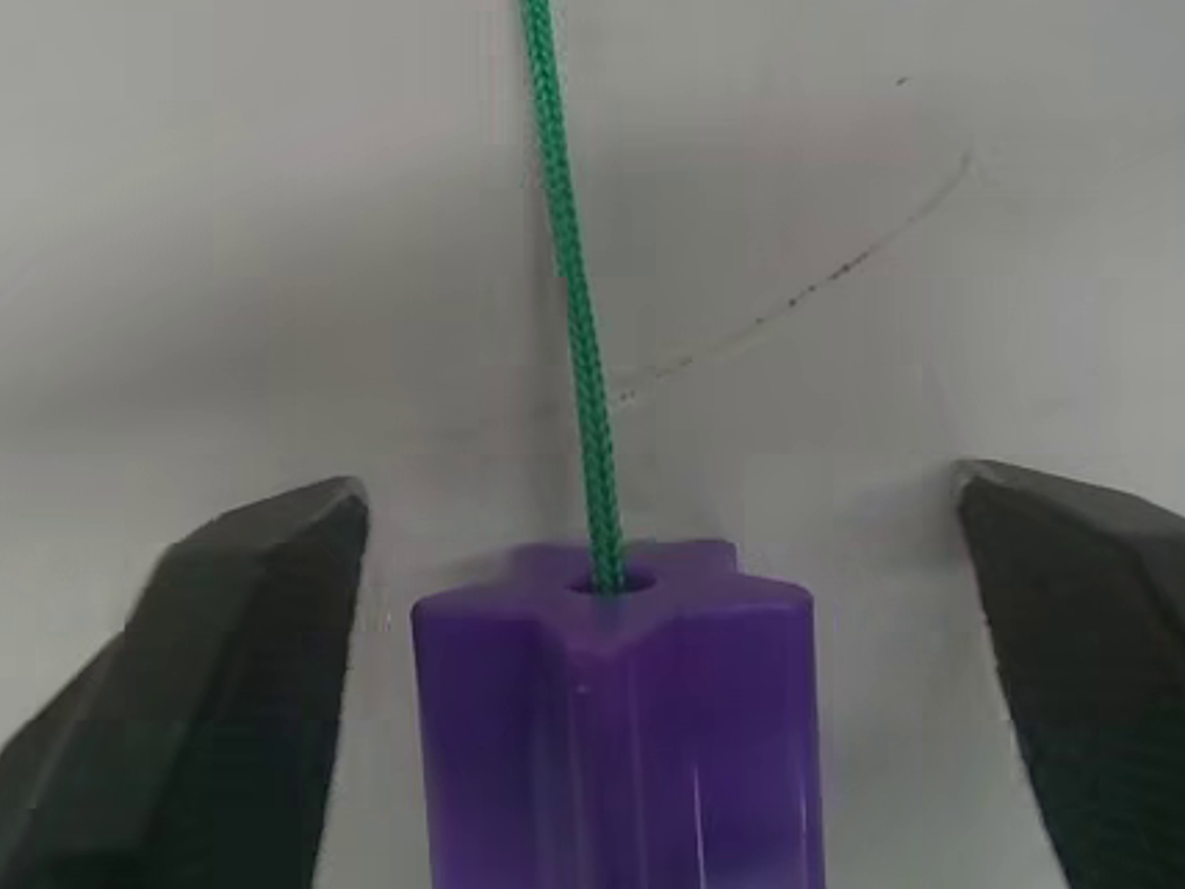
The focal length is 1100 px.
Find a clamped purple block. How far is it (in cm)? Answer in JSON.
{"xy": [618, 743], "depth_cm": 8.0}
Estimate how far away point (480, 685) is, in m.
0.087
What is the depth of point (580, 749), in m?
0.081
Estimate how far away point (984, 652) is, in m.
0.105
